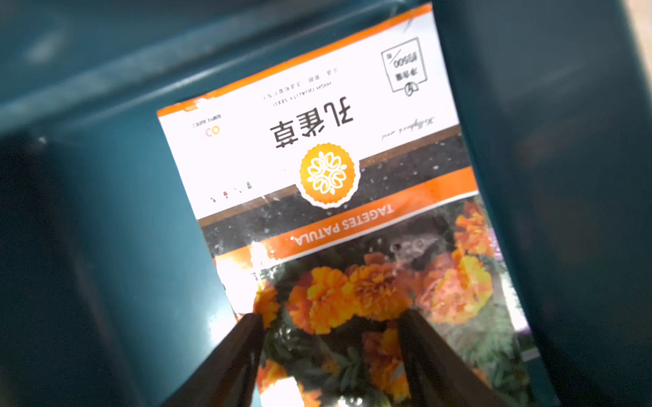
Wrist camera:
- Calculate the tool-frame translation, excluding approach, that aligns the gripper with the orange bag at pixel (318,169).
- 0.5 centimeters to the left, 5.7 centimeters up
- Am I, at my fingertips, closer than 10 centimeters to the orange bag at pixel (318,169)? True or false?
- True
